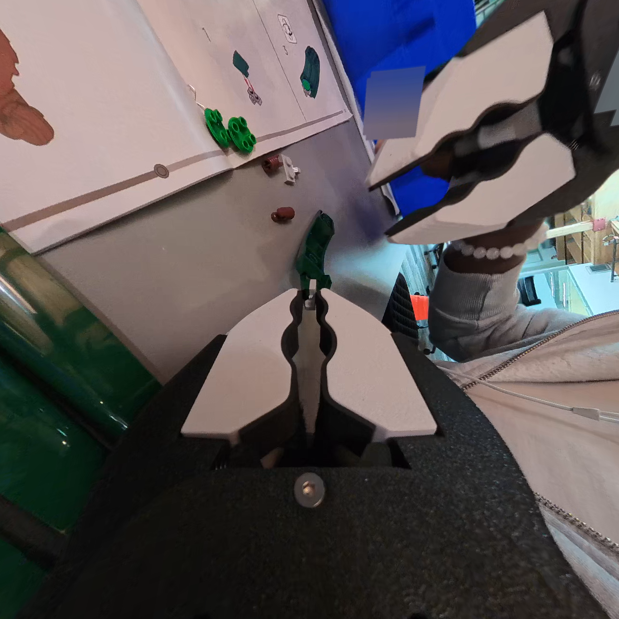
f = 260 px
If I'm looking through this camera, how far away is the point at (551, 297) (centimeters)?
It's 424.1 cm away.
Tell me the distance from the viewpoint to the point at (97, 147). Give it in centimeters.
The camera is 8.4 cm from the point at (97, 147).
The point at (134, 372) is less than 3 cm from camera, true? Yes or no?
No.
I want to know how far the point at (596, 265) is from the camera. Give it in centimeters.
The camera is 463.5 cm from the point at (596, 265).
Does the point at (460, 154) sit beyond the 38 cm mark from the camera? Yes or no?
No.
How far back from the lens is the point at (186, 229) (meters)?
That's 0.107 m.
